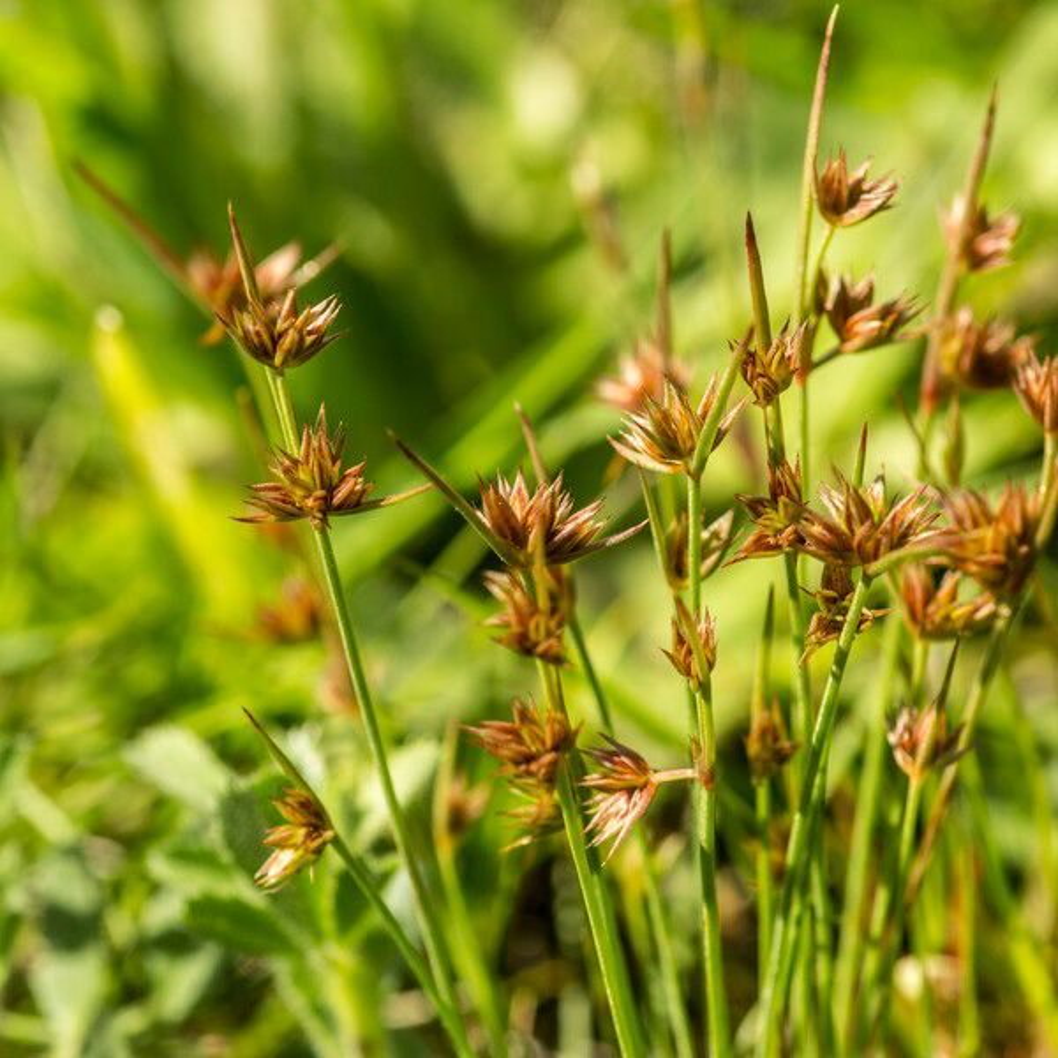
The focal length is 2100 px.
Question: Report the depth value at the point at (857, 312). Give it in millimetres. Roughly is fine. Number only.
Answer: 150

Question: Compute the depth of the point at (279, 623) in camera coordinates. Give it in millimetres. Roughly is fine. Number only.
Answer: 203

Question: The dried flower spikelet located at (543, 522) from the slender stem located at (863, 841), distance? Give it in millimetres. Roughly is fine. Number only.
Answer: 56

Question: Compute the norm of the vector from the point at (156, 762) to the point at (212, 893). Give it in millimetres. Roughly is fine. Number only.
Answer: 19

